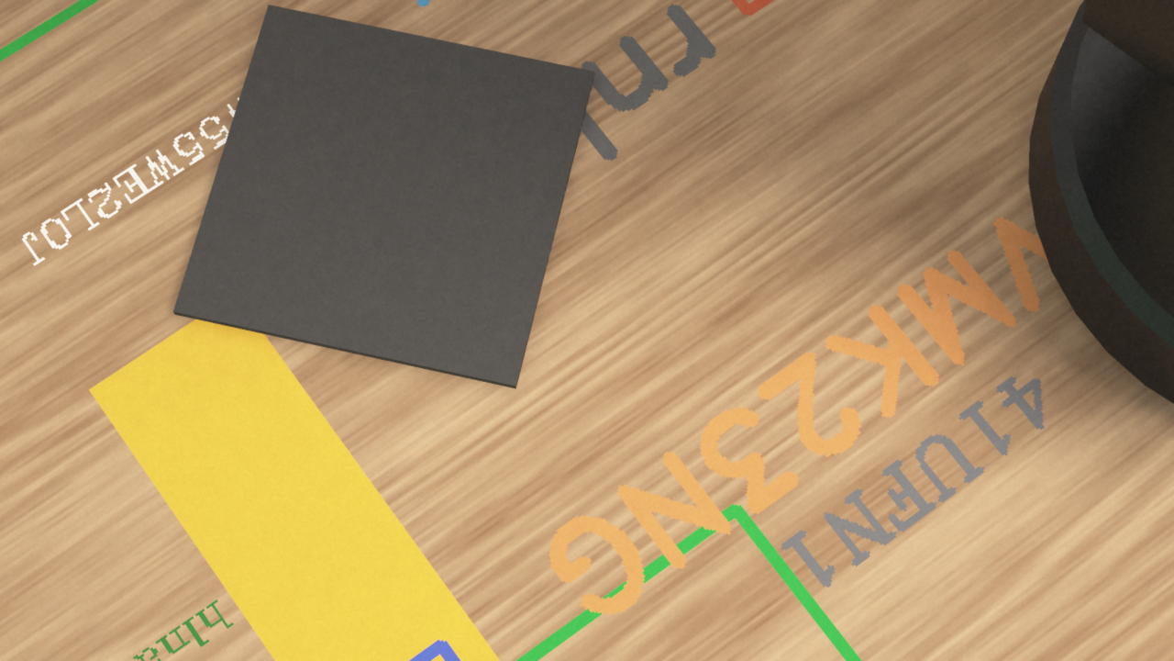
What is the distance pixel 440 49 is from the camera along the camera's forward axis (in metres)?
0.550

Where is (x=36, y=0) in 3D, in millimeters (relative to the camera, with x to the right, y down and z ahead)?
(-142, -85, 558)

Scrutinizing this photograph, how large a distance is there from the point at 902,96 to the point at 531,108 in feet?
0.309

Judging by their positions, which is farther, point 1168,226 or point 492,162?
point 492,162

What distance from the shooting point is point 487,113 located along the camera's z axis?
544 mm

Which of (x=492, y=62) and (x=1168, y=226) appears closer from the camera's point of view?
(x=1168, y=226)

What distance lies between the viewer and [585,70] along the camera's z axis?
548mm

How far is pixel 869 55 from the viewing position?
55.2cm

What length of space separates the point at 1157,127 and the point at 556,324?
150 mm

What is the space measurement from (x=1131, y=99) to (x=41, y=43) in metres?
0.273

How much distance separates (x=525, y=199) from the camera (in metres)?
0.536

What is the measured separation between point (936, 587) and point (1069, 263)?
83 millimetres

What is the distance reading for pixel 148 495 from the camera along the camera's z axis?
1.685 feet

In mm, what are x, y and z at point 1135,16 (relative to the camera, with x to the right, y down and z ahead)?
(109, -63, 430)

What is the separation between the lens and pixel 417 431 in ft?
1.702

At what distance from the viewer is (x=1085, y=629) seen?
0.502 meters

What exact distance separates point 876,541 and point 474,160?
137mm

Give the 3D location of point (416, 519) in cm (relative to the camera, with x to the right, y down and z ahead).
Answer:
(-4.0, 4.5, 51.2)

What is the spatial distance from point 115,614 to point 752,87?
204 millimetres

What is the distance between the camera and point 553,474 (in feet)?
1.690
